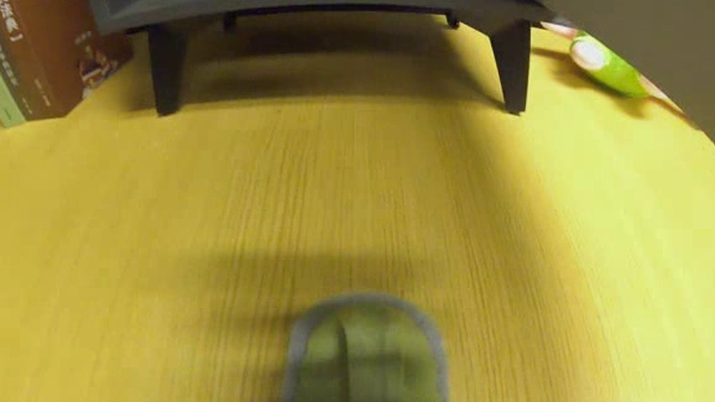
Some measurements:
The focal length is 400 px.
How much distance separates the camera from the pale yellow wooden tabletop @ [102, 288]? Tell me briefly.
From the viewpoint of this photo, the pale yellow wooden tabletop @ [102, 288] is 228 millimeters away.
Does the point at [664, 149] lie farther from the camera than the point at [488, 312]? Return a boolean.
true
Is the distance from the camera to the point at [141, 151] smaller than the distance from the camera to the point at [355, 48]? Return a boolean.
true
